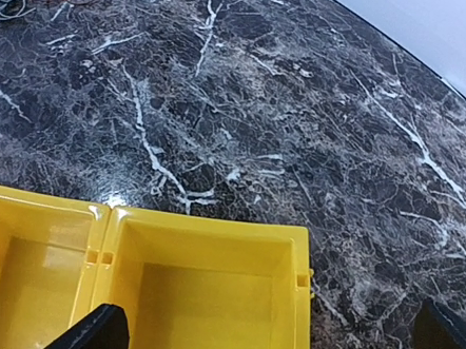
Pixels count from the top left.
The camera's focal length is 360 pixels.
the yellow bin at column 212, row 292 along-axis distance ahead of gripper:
11.5 cm
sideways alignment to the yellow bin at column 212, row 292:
Left 4.3 cm
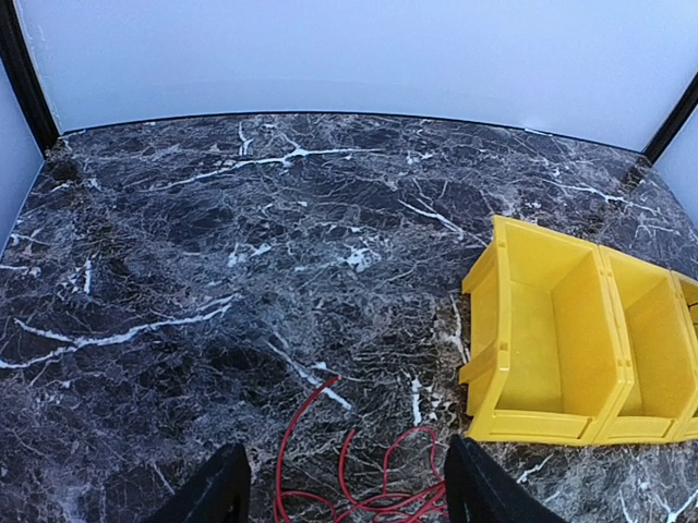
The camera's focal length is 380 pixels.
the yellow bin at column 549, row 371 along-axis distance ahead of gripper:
17.5 cm
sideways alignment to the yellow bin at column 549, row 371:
Right 19.3 cm
